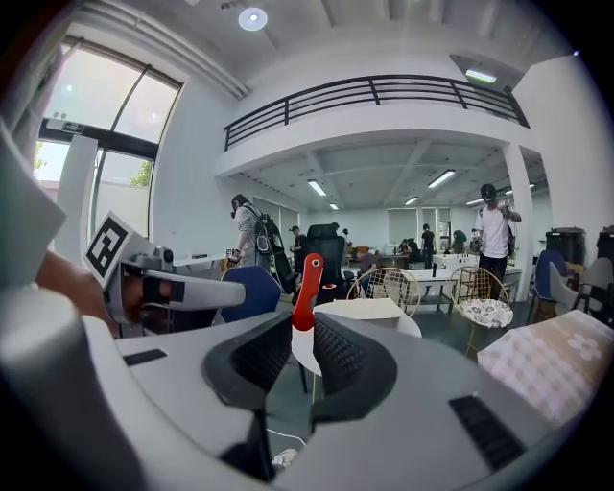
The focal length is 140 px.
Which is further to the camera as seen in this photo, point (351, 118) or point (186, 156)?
point (186, 156)

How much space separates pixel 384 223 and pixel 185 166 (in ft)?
19.912

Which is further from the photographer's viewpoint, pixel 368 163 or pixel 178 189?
pixel 368 163

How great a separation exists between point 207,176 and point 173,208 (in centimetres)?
96.9

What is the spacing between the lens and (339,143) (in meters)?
1.816

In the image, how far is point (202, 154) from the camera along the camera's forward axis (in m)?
2.259

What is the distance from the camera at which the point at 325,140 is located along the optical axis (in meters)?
1.764

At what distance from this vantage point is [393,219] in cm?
521.7

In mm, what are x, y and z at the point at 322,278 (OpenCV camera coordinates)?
(193, 408, 1616)

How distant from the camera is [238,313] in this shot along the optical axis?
0.859 m

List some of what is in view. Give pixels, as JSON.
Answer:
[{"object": "tall window", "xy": [106, 116]}]

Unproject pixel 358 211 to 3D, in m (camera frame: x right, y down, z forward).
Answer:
(2.056, -1.231, 5.433)

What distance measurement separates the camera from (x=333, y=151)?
97.84 inches

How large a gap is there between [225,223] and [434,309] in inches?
160.76

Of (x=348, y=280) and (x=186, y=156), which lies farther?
(x=186, y=156)

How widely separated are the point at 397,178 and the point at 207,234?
15.688 ft

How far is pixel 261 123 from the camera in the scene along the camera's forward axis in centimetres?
232.7

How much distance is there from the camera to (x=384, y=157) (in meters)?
2.550
